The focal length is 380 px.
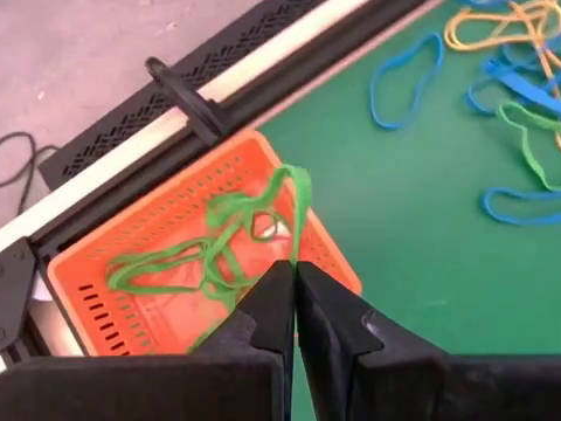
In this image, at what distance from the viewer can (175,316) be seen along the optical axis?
26.4cm

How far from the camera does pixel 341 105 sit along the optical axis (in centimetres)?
27.7

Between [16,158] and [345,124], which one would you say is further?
[16,158]

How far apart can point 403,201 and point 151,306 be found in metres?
0.19

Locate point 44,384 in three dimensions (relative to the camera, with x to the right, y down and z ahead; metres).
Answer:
(-0.022, 0.016, 0.034)

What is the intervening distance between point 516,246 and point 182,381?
278 mm

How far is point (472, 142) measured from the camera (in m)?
0.27

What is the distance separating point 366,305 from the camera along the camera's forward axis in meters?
0.08

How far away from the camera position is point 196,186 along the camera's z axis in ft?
0.77

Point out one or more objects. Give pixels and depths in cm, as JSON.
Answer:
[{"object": "orange slotted plastic basket", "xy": [99, 274], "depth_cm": 24.8}]

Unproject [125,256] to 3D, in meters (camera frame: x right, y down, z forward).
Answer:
(-0.108, 0.032, 0.257)

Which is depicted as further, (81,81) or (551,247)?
(81,81)

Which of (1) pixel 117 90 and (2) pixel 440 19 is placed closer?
(2) pixel 440 19

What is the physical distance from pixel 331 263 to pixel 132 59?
1231 millimetres

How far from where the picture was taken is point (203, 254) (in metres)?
0.26

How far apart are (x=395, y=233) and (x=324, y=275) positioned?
0.599 feet

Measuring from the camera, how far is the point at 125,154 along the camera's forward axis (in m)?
0.28

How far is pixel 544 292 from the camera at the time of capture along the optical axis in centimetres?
25.4
